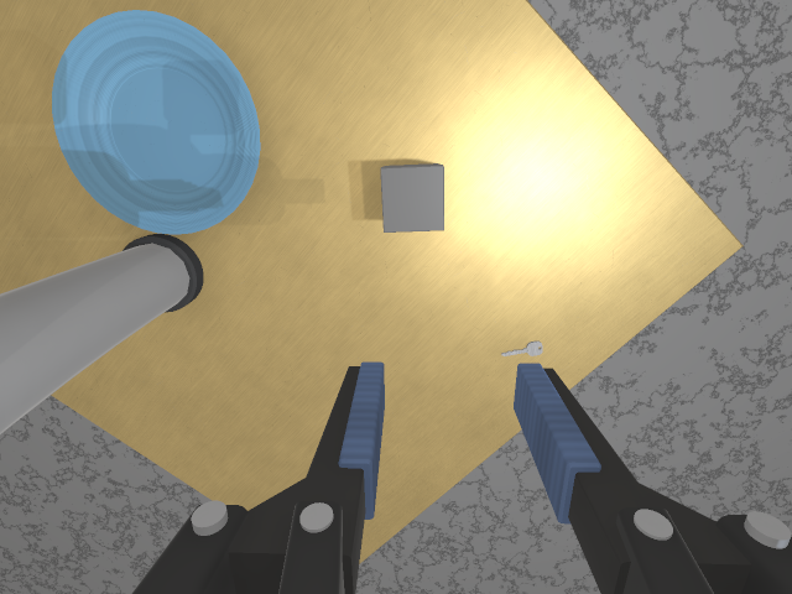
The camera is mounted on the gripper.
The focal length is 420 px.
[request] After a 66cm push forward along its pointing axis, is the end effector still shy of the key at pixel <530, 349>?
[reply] no
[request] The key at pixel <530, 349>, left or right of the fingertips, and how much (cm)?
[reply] Roughly 13.8cm to the right.
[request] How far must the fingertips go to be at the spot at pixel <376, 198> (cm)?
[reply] approx 37.9cm
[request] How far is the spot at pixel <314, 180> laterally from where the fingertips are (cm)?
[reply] About 11.4cm to the left, I think.
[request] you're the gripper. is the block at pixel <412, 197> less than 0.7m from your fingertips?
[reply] yes
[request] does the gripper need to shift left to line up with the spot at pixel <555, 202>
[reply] no
